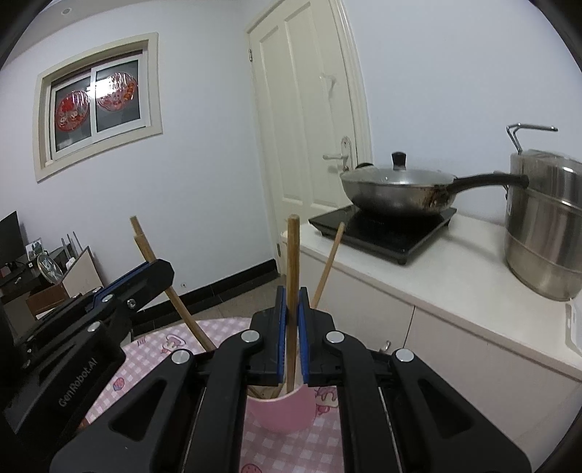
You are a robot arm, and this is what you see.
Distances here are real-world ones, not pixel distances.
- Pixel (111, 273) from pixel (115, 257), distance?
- ~12.8 centimetres.
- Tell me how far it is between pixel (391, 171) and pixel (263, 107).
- ~118.7 centimetres.
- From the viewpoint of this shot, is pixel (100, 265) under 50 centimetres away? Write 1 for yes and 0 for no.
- 0
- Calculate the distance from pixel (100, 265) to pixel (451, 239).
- ~185.1 centimetres.
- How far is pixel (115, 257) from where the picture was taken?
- ~120.3 centimetres.
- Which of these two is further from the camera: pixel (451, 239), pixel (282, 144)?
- Pixel (282, 144).
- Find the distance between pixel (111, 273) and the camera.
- ~120.0 centimetres.
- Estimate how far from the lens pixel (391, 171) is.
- ~50.9 centimetres.
